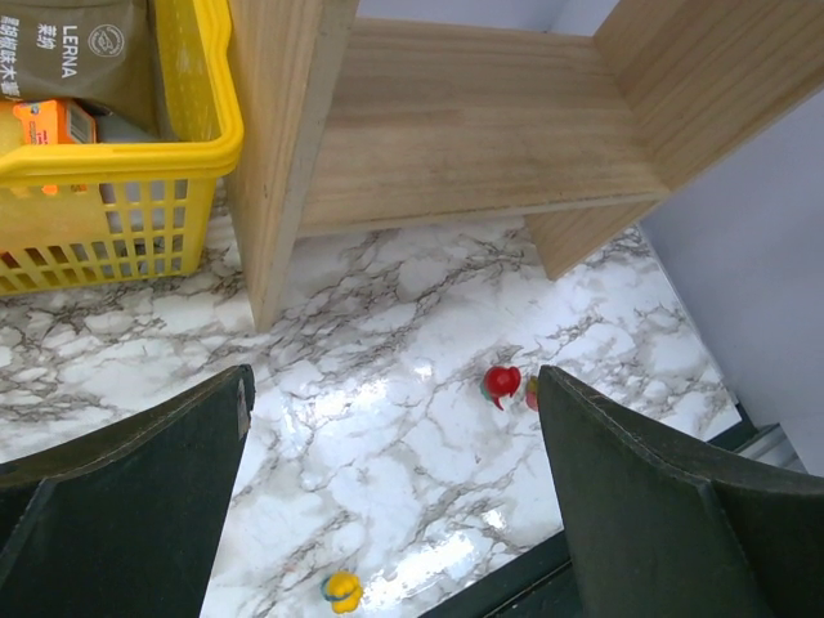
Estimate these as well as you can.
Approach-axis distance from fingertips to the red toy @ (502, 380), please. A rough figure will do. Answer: about 216 millimeters
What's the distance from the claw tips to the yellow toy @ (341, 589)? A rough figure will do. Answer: about 349 millimeters
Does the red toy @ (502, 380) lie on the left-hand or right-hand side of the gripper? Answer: right
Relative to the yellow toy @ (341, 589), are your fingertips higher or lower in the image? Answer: higher
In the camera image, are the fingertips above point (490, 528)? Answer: yes
